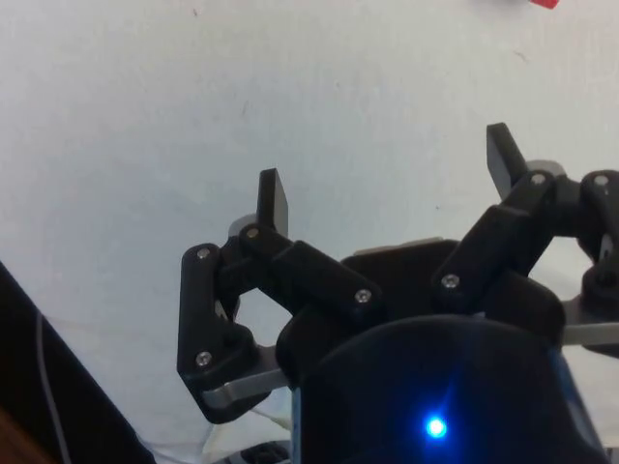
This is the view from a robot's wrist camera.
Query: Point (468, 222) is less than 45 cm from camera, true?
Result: no
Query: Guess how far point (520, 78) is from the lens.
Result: 49.1 cm
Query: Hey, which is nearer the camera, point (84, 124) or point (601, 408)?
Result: point (84, 124)
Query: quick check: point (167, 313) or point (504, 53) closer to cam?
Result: point (504, 53)
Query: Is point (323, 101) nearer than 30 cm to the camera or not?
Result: no
